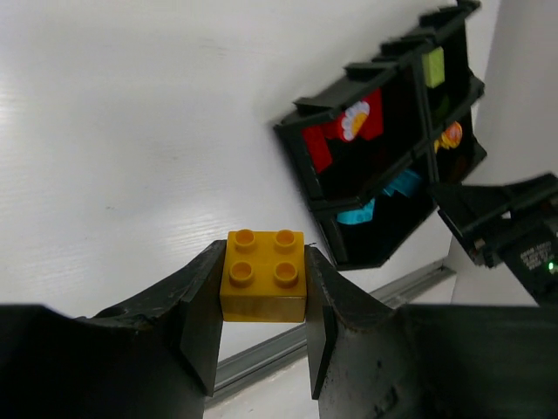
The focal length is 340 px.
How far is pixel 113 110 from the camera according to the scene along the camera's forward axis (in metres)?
0.298

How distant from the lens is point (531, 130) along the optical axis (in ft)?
2.088

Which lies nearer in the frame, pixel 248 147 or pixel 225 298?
pixel 225 298

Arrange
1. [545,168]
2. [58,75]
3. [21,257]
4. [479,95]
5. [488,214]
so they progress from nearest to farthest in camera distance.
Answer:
[58,75], [21,257], [488,214], [479,95], [545,168]

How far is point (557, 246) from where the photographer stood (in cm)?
32.7

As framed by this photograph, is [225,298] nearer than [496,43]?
Yes

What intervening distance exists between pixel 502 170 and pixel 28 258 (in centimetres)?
79.0

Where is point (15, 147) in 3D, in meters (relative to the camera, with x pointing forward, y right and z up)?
(0.266, -0.207, 0.051)

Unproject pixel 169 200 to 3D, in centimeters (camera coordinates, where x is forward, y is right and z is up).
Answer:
(35.2, -11.3, 1.3)

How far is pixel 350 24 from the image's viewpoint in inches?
16.61

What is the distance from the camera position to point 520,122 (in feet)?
2.124

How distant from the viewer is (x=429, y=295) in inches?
29.77

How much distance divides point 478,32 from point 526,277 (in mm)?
458

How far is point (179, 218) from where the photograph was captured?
1.195 ft

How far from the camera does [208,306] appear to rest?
10.5 centimetres

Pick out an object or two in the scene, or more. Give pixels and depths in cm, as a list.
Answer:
- tray (314, 205): 42.7 cm
- yellow-orange four-stud brick (263, 275): 12.5 cm

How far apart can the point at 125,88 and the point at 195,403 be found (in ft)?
0.935

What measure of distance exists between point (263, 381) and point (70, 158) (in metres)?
0.409
